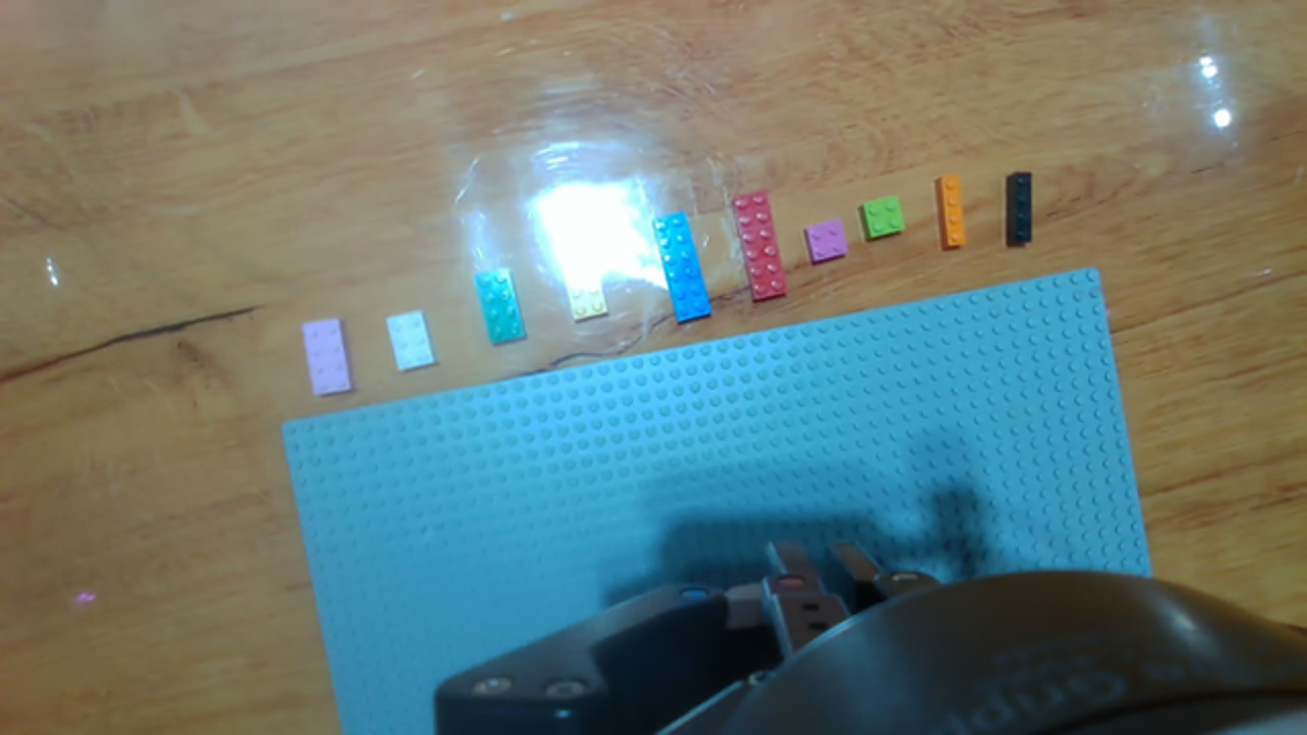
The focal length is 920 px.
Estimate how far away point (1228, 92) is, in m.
0.440
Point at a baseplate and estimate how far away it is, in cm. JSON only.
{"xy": [905, 429], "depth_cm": 43.3}
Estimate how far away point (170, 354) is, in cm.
42.0
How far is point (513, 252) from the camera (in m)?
0.426
